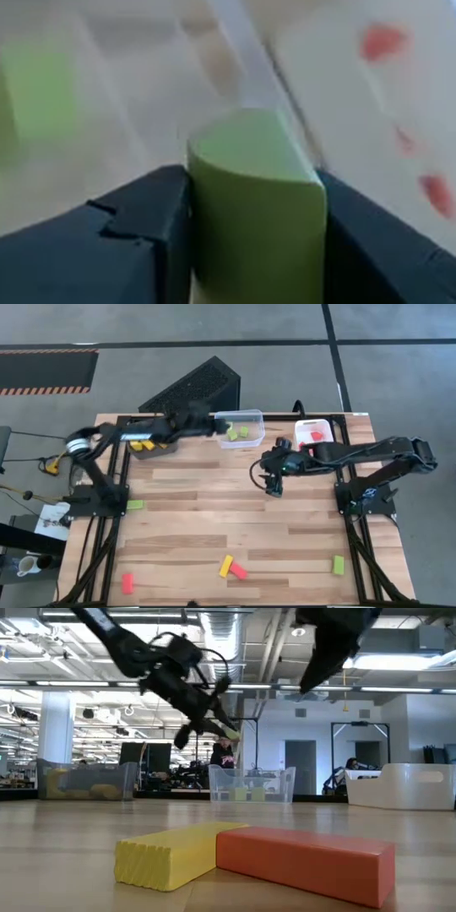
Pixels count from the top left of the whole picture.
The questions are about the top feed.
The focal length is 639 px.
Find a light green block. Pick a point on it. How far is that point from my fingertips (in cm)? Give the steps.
Where the fingertips would meet: pixel (244, 202), depth ≈ 11.0 cm
Light green block: pixel (256, 230), depth ≈ 8.6 cm
Forward = object depth - fingertip depth = 8.6 - 11.0 = -2.4 cm
Right of the fingertips ≈ 0.0 cm
Down from the fingertips ≈ 0.0 cm
Total distance = √(forward² + right² + down²) = √((-2.4)² + 0.0² + 0.0²) = 2.4 cm
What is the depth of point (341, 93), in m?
0.400
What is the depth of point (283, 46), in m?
0.417
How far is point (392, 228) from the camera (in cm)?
8.1
